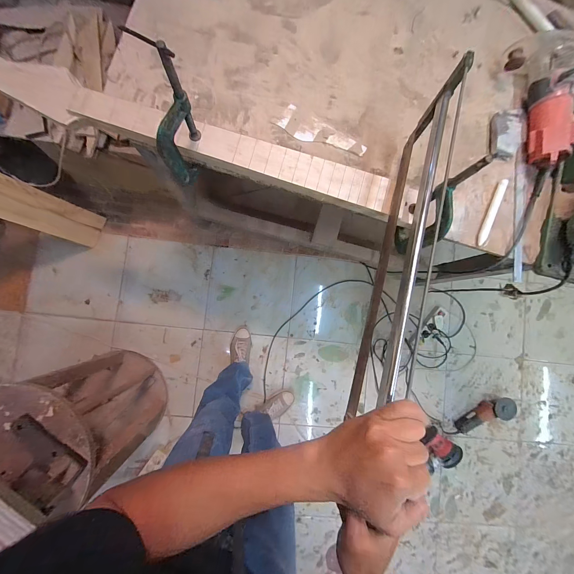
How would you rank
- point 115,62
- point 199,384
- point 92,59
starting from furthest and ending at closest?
point 199,384, point 92,59, point 115,62

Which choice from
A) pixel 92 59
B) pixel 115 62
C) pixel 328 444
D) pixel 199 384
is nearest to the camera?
pixel 328 444

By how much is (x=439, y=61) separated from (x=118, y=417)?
1.519m

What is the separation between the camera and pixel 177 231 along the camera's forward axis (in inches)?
47.20

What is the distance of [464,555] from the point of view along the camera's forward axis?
3.826 ft

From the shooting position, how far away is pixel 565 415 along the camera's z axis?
4.080ft

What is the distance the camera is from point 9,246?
1189mm

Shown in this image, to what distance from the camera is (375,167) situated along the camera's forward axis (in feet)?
1.749

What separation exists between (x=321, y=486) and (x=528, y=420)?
1.562 metres

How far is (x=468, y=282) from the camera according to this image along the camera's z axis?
1242 mm

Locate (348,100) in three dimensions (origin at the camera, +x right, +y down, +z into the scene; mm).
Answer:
(131, -400, 540)

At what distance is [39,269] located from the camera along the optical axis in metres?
1.143

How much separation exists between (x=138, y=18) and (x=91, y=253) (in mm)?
976

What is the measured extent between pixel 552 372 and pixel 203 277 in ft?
5.854

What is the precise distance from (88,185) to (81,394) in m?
0.879

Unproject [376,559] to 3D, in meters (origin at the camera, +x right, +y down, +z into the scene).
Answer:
(0.090, 0.276, 0.256)

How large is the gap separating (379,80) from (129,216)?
1.167 m

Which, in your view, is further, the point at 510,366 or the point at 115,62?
the point at 510,366

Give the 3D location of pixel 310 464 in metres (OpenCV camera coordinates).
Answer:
(0.025, 0.191, 0.270)

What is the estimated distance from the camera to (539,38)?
0.525 metres

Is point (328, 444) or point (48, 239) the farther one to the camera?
point (48, 239)

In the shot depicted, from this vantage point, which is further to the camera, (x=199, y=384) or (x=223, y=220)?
(x=199, y=384)

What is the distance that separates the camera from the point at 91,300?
114.8 centimetres
